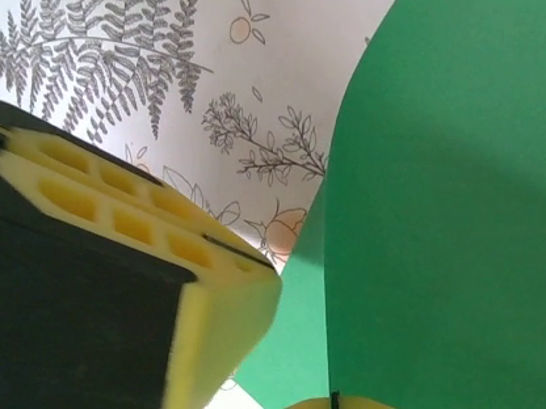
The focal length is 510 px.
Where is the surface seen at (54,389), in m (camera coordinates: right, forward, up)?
(-0.035, 0.085, -0.030)

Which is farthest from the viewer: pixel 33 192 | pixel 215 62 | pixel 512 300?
pixel 215 62

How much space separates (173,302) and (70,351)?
1.7cm

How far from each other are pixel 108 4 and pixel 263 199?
109 mm

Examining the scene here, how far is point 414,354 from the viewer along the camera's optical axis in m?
0.120

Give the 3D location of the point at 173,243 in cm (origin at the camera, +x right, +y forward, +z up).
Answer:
(-1.9, 10.3, -0.8)

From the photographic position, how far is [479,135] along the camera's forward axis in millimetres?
110

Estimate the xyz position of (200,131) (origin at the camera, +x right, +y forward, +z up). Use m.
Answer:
(-0.023, 0.173, 0.024)

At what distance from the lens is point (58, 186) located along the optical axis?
0.093 m

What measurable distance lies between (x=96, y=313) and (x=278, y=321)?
3.01 inches

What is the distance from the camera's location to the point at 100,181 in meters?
0.105

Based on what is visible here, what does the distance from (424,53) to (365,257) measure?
0.170 ft

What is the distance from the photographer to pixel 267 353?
6.06 inches

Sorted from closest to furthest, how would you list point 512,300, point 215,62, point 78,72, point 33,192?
1. point 33,192
2. point 512,300
3. point 215,62
4. point 78,72

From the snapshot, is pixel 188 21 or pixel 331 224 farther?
pixel 188 21

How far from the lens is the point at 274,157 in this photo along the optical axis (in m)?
0.152

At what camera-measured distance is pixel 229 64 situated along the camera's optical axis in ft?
0.537

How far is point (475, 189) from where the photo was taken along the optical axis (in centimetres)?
11.1

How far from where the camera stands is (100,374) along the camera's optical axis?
0.086 metres

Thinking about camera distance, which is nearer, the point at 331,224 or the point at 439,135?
the point at 439,135

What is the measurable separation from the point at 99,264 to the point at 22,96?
8.10 inches

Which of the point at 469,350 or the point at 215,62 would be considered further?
the point at 215,62
